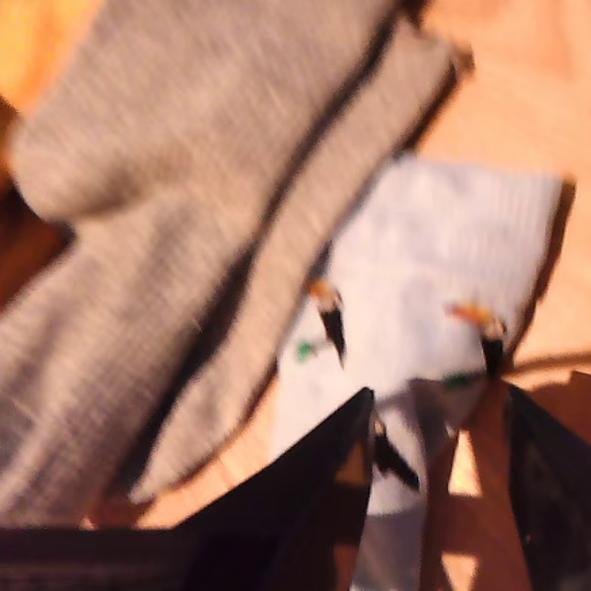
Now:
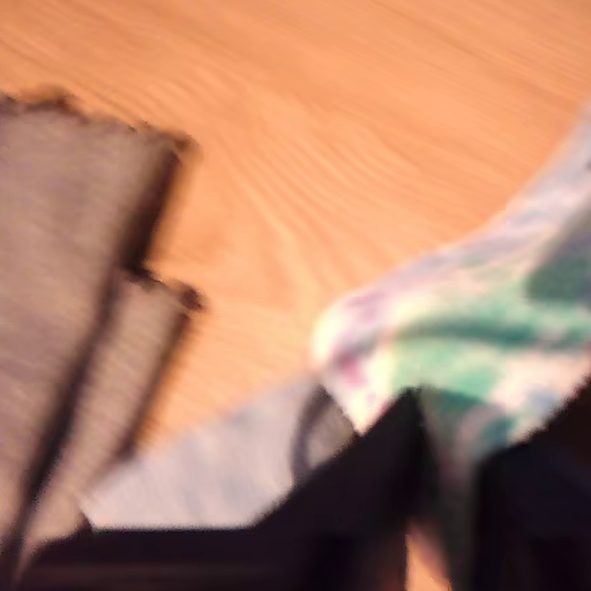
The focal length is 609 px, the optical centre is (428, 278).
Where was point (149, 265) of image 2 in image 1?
[421, 13]
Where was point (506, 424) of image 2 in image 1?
moved
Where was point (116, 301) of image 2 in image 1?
[387, 42]
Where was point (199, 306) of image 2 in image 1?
[466, 65]
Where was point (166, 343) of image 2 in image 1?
[429, 95]
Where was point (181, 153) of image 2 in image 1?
out of view
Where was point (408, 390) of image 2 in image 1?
moved
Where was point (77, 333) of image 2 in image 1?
[345, 66]
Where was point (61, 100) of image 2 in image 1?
out of view
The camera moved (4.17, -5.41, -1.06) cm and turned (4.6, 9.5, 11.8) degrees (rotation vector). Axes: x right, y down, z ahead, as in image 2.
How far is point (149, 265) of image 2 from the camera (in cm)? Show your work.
In image 1: (421, 13)
Lens distortion: small
Without the rotation = (421, 13) rotated by (-4.6, -9.5, -11.8) degrees = (272, 81)
Parallax in y = 81 - 265 = -184 px
Pixels from centre = 81 - 278 = -197 px
Depth = (focal length × move down - pixels from centre × move ahead) / parallax = (609 × (-5.41) - (-197) × (-1.06)) / (-184) = (-3294.69 - 208.82) / (-184) = -3503.51 / (-184) = 19.0 cm
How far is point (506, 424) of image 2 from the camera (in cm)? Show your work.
In image 1: it moved, so can't triangulate
Depth ≈ 10.0 cm
